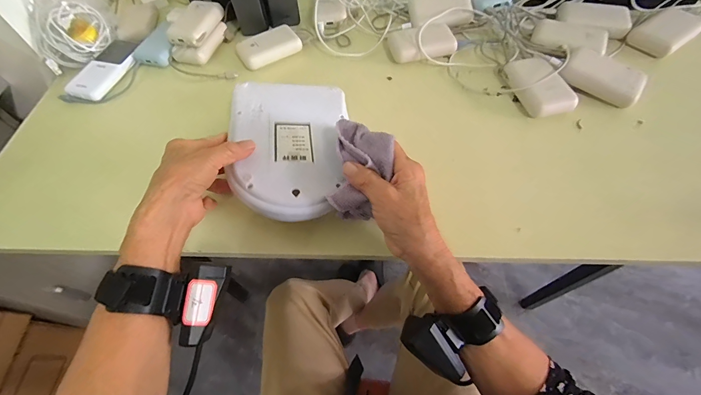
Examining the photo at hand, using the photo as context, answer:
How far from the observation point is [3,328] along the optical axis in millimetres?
686

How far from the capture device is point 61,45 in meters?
0.54

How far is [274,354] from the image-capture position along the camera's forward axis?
0.55 meters

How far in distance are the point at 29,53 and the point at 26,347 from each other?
2.371ft

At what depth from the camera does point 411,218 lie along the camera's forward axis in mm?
294

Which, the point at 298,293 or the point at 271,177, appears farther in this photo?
the point at 298,293

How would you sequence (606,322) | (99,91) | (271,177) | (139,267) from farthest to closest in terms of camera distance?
(606,322)
(99,91)
(271,177)
(139,267)

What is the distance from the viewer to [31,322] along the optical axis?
0.76m

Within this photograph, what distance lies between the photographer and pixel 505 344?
0.31 meters

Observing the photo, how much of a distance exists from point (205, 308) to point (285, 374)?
1.045 ft

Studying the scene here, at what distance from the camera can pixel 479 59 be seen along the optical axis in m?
0.53

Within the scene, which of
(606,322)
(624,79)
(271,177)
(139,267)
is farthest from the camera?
(606,322)

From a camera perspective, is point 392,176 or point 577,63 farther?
point 577,63

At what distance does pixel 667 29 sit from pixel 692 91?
10.7 centimetres

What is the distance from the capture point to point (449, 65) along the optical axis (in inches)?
20.42

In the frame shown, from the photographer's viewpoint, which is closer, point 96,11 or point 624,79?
point 624,79

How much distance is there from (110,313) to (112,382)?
0.05m

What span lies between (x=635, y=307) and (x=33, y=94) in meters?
1.69

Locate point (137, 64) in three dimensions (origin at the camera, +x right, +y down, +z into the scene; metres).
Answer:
(-0.378, -0.236, 0.555)

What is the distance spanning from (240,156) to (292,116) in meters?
0.11

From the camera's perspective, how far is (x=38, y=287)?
27.08 inches

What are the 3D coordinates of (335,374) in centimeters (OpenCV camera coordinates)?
(-2.6, 29.3, 52.9)

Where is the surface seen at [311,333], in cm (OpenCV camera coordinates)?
(-7.2, 24.5, 57.3)
